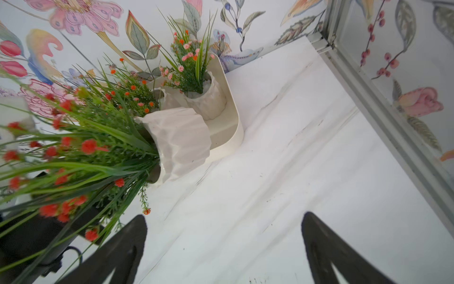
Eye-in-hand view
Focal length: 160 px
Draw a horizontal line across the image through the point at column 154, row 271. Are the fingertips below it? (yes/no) no
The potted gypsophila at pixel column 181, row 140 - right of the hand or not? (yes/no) no
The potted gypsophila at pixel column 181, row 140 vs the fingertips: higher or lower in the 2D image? higher
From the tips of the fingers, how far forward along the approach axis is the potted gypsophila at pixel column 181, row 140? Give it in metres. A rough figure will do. around 0.11 m
